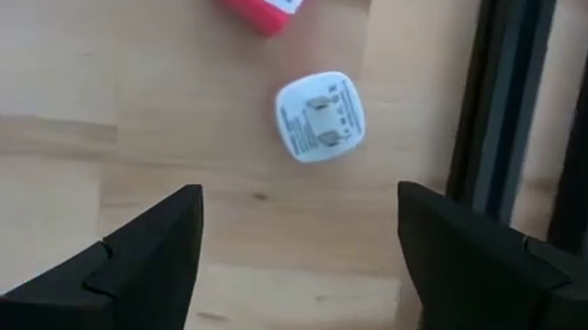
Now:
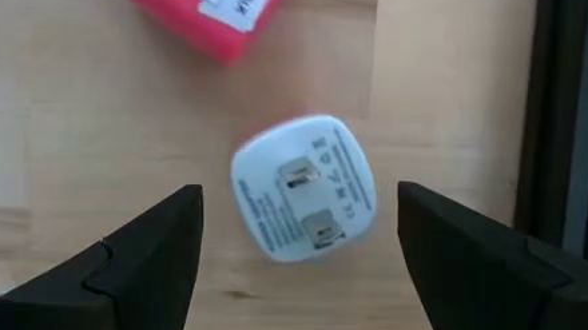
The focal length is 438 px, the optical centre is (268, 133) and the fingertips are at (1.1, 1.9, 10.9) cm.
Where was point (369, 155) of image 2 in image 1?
[362, 99]
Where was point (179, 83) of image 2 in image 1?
[232, 46]
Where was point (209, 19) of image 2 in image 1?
[267, 4]
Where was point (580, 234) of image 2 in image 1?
[490, 168]
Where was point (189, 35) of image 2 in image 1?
[252, 15]
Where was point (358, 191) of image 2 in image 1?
[353, 121]
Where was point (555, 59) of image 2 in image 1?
[486, 47]
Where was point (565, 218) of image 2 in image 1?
[481, 156]
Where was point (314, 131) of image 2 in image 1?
[330, 81]
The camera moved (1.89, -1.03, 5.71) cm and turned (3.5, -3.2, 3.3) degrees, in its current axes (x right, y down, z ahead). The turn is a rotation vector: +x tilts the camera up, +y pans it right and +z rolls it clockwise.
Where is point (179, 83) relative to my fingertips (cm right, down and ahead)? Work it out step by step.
Same point in image 1: (232, 46)
Lens distortion: small
Corrected for the turn = (232, 46) rotated by (-3.5, 3.2, -3.3) degrees = (253, 75)
Disparity in x = 253 − 179 = 74 px
Pixels from centre = 253 − 268 = -15 px
Depth = (focal length × move right − pixels from centre × move ahead) ÷ disparity = (438 × 1.89 − (-15) × 5.71) ÷ 74 = (827.82 − (-85.65)) ÷ 74 = 913.47 ÷ 74 = 12.3 cm
Right of the camera = (x − centre x) × depth ÷ focal length = (179 − 268) × 12.3 ÷ 438 = -2.5 cm
Down from the camera = (y − centre y) × depth ÷ focal length = (83 − 133) × 12.3 ÷ 438 = -1.4 cm
From the fingertips = (right, down, depth) − fingertips = (-2.5, -1.4, 12.3) − (1.1, 1.9, 10.9) = (-3.6, -3.3, 1.4) cm
Would closing now pinch that exact spot? no
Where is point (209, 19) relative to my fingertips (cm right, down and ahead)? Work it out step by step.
Same point in image 1: (267, 4)
Lens distortion: small
Corrected for the turn = (267, 4) rotated by (-3.5, 3.2, -3.3) degrees = (285, 32)
Disparity in x = 285 − 209 = 76 px
Pixels from centre = 285 − 268 = 17 px
Depth = (focal length × move right − pixels from centre × move ahead) ÷ disparity = (438 × 1.89 − 17 × 5.71) ÷ 76 = (827.82 − 97.07) ÷ 76 = 730.75 ÷ 76 = 9.6 cm
Right of the camera = (x − centre x) × depth ÷ focal length = (209 − 268) × 9.6 ÷ 438 = -1.3 cm
Down from the camera = (y − centre y) × depth ÷ focal length = (19 − 133) × 9.6 ÷ 438 = -2.5 cm
From the fingertips = (right, down, depth) − fingertips = (-1.3, -2.5, 9.6) − (1.1, 1.9, 10.9) = (-2.4, -4.4, -1.3) cm
Would closing now pinch that exact spot? no
